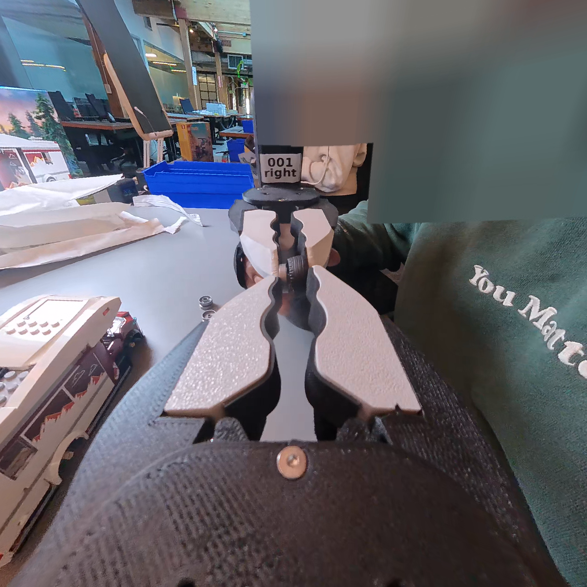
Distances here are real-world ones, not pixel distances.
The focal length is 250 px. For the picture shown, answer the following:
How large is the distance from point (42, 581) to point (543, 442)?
0.711 ft

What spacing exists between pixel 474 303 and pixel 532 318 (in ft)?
0.145

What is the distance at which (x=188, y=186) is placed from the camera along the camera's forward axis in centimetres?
68.6

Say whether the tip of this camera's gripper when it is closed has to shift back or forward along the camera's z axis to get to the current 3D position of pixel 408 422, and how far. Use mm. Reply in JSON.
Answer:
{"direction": "back", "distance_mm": 83}

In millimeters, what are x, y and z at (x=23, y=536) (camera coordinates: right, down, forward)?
(-161, 144, 146)

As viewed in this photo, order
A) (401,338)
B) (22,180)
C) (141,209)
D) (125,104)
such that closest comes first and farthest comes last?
(401,338)
(22,180)
(141,209)
(125,104)

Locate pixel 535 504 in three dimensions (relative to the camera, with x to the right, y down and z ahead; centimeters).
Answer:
(14.4, 12.5, 14.6)

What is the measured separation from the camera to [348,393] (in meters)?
0.068

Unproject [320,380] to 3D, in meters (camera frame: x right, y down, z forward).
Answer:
(0.008, 0.025, 0.071)

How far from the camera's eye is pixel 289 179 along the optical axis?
0.251m

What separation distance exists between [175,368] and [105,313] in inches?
7.22

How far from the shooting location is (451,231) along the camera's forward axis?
9.33 inches

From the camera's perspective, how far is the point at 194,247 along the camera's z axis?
18.55 inches

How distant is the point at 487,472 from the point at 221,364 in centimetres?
6.9

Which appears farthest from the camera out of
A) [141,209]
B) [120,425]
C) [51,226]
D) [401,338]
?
[141,209]

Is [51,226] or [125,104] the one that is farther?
[125,104]

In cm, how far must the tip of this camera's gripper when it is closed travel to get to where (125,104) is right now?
107.9

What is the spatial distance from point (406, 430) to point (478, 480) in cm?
1.5

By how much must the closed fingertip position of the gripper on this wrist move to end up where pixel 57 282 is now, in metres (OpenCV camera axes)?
(-0.341, -0.008, 0.212)

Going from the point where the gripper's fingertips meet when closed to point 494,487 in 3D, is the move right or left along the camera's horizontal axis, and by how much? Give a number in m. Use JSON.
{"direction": "right", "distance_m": 0.041}

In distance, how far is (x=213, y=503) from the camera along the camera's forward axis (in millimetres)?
44

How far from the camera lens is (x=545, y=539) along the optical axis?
14.1cm

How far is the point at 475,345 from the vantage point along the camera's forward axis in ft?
0.656

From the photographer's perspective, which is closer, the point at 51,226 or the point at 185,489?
the point at 185,489

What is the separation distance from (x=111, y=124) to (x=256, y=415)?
11.577 feet

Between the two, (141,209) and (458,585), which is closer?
(458,585)

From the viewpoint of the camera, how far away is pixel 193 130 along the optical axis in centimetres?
117.5
